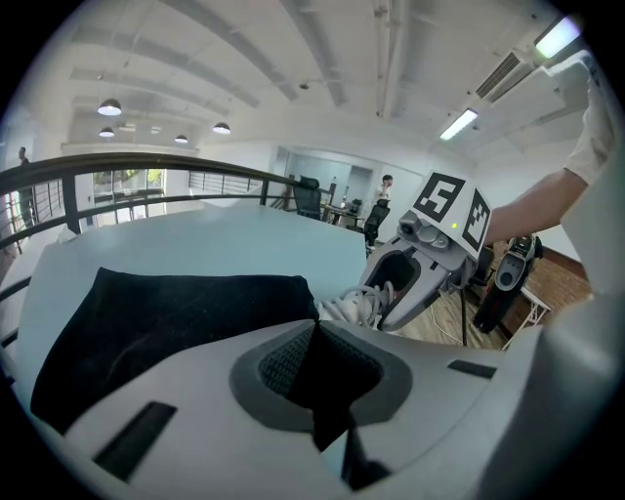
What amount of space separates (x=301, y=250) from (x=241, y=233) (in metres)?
0.23

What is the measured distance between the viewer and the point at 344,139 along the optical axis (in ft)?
11.81

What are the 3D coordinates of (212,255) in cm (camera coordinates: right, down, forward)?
(-25.3, 1.9, 32.2)

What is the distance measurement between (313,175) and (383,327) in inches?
235.05

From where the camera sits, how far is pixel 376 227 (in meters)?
2.69

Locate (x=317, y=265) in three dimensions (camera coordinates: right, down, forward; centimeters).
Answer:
(0.8, 4.9, 41.1)

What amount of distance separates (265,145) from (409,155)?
4502mm

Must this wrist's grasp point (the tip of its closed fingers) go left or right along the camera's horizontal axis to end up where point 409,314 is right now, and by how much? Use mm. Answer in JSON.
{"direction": "right", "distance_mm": 92}

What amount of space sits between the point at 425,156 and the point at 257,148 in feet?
17.29

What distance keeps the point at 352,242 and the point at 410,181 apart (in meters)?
4.07

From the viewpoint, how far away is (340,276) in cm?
37.6

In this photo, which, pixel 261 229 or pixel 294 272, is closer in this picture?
pixel 294 272

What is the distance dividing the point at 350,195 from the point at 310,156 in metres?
2.19

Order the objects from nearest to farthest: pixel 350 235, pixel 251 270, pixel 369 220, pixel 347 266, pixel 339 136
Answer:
pixel 251 270 < pixel 347 266 < pixel 350 235 < pixel 369 220 < pixel 339 136

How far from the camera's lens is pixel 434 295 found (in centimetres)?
12.7

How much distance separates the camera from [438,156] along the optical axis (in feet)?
9.60

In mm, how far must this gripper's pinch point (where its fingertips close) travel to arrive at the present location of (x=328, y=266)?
313

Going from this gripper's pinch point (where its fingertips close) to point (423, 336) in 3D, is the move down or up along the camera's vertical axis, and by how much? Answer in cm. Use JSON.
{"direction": "down", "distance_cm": 86.8}

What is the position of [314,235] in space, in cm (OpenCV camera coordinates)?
(0.0, -5.4, 67.0)

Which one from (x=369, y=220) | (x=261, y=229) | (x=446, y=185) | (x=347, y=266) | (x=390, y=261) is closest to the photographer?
(x=446, y=185)

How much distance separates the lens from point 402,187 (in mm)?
3558

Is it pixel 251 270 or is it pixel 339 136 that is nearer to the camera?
pixel 251 270

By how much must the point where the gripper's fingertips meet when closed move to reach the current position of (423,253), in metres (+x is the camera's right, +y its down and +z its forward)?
(0.120, -0.046, 0.042)

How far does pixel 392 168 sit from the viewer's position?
3.51m

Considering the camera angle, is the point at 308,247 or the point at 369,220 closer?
the point at 308,247

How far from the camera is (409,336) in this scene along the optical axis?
1172 mm

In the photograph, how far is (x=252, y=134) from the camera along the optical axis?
427.0 cm
